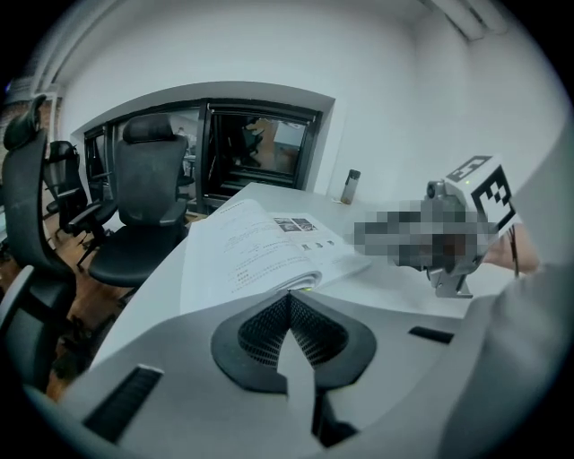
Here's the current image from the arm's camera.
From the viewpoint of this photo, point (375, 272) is 24.1 centimetres away.
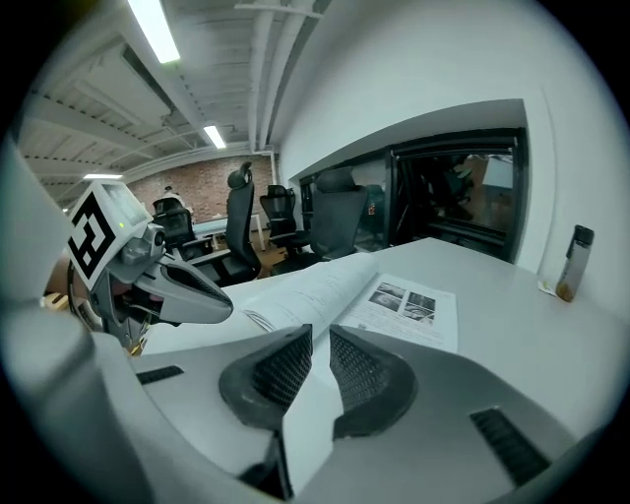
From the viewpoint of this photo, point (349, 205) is 99.6 centimetres away.
